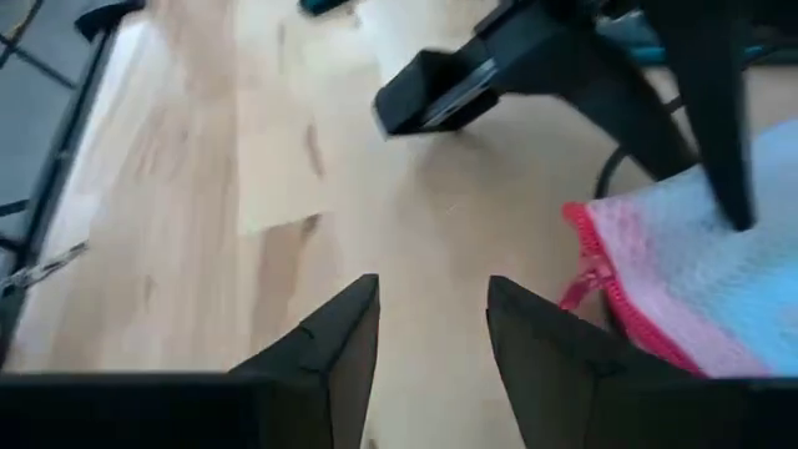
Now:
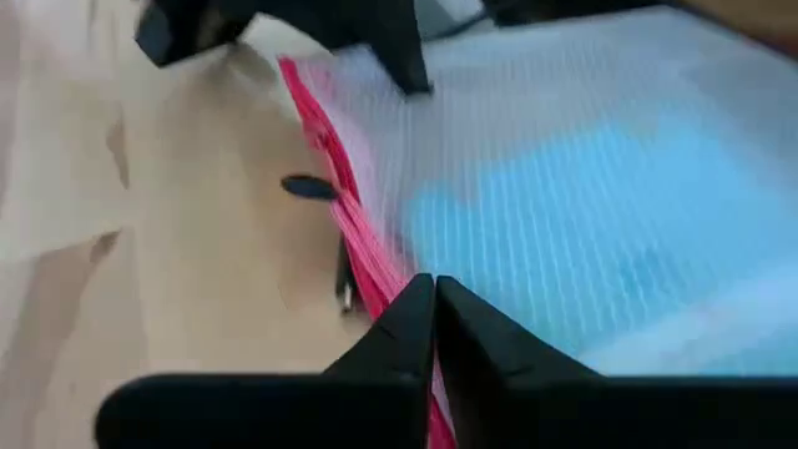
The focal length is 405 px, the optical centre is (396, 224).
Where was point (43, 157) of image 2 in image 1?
[259, 153]
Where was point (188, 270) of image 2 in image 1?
[377, 249]
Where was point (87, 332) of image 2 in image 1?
[305, 291]
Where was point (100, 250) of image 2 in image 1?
[307, 229]
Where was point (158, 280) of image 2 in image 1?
[354, 255]
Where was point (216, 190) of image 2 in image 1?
[394, 184]
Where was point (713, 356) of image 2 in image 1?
out of view
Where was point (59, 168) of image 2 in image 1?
[271, 162]
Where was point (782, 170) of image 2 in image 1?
out of view
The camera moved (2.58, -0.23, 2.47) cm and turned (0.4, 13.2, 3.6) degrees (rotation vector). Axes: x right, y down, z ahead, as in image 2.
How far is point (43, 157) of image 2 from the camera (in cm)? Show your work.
Same point in image 1: (259, 153)
Lens distortion: small
Corrected for the turn = (259, 153) rotated by (-0.4, -13.2, -3.6) degrees = (139, 161)
Parallax in x = 139 − 43 = 96 px
Pixels from centre = 139 − 396 = -257 px
Depth = (focal length × move right − pixels from centre × move ahead) / parallax = (405 × 2.58 − (-257) × 2.47) / 96 = (1044.9 − (-634.79)) / 96 = 1679.69 / 96 = 17.5 cm
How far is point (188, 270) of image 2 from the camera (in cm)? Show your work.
Same point in image 1: (377, 249)
Lens distortion: small
Corrected for the turn = (377, 249) rotated by (-0.4, -13.2, -3.6) degrees = (283, 257)
Parallax in x = 283 − 188 = 95 px
Pixels from centre = 283 − 396 = -113 px
Depth = (focal length × move right − pixels from centre × move ahead) / parallax = (405 × 2.58 − (-113) × 2.47) / 95 = (1044.9 − (-279.11)) / 95 = 1324.01 / 95 = 13.9 cm
